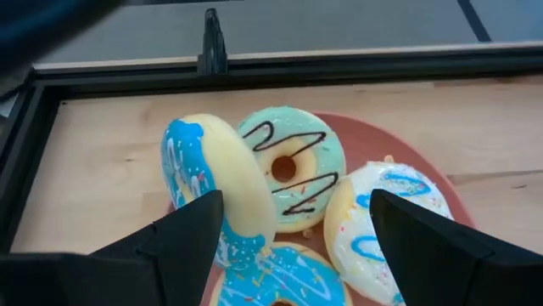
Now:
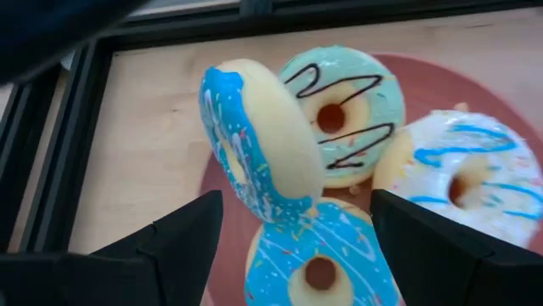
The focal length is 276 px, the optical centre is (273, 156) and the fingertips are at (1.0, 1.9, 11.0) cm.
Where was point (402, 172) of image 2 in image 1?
[347, 215]
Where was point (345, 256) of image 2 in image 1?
[304, 297]
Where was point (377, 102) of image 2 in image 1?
[322, 154]
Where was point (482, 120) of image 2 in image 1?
[404, 169]
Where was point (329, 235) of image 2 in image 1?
[288, 278]
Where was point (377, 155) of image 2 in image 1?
[326, 201]
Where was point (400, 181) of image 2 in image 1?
[346, 223]
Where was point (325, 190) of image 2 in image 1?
[281, 235]
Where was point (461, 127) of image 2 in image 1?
[390, 175]
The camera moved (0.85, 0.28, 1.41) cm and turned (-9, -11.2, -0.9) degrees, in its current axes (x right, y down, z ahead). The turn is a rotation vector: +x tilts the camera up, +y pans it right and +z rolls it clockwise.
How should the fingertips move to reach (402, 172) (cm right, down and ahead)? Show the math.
Same point in image 1: (347, 215)
Lens distortion: small
With the camera's turn undone = (347, 215) rotated by (9, 11.2, 0.9) degrees = (406, 175)
Parallax in x = 406 - 402 = 4 px, too small to triangulate
Depth ≈ 13.2 cm
Right of the camera = (x - centre x) · depth / focal length = (402 - 273) · 13.2 / 276 = 6.2 cm
Down from the camera = (y - centre y) · depth / focal length = (172 - 156) · 13.2 / 276 = 0.8 cm
Offset = (right, down, depth) - fingertips = (6.2, 0.8, 13.2) - (1.0, 1.9, 11.0) = (5.2, -1.1, 2.2) cm
Between the fingers? no
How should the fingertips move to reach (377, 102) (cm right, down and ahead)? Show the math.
Same point in image 1: (322, 154)
Lens distortion: small
With the camera's turn undone = (322, 154) rotated by (9, 11.2, 0.9) degrees = (382, 110)
Parallax in y = 110 - 102 = 8 px, too small to triangulate
Depth ≈ 15.5 cm
Right of the camera = (x - centre x) · depth / focal length = (377 - 273) · 15.5 / 276 = 5.8 cm
Down from the camera = (y - centre y) · depth / focal length = (102 - 156) · 15.5 / 276 = -3.0 cm
Offset = (right, down, depth) - fingertips = (5.8, -3.0, 15.5) - (1.0, 1.9, 11.0) = (4.8, -4.9, 4.5) cm
Between the fingers? no
